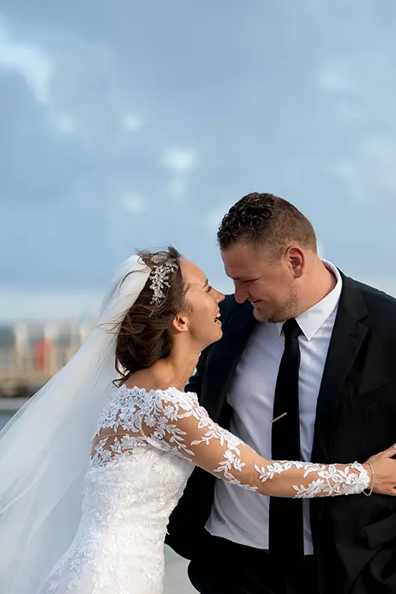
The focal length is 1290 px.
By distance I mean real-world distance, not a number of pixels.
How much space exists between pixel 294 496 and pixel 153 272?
0.62 metres

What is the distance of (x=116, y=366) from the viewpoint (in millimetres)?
3154

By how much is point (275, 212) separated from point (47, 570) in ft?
3.54

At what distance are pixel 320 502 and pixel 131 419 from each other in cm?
48

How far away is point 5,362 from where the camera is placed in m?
71.5

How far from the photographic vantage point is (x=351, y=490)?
2.86 m

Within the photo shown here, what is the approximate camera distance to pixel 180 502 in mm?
3230

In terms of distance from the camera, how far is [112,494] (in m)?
2.98

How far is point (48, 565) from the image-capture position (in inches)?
127

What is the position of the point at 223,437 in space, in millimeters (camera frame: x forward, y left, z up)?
(2868, -57, -313)

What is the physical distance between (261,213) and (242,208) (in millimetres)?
46

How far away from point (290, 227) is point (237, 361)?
1.21 ft

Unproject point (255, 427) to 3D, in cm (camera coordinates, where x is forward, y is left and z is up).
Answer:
(308, -14, -31)

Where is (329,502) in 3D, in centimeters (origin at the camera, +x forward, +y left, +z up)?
(296, -30, -47)

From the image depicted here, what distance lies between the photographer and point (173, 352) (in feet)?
9.94

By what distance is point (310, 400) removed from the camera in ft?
9.97

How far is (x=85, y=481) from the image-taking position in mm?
3072

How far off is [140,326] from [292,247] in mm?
393
